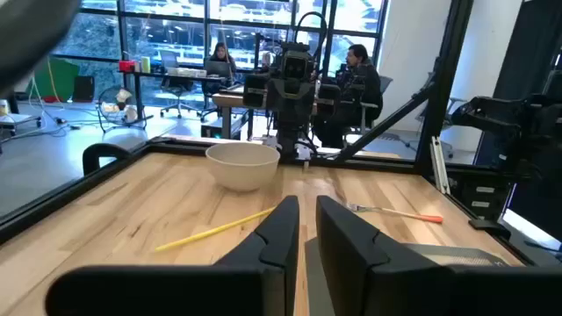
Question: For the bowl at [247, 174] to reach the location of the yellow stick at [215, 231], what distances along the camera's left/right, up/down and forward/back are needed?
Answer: 3.6 centimeters left; 8.3 centimeters down; 10.7 centimeters back.

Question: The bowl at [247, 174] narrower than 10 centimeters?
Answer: No.

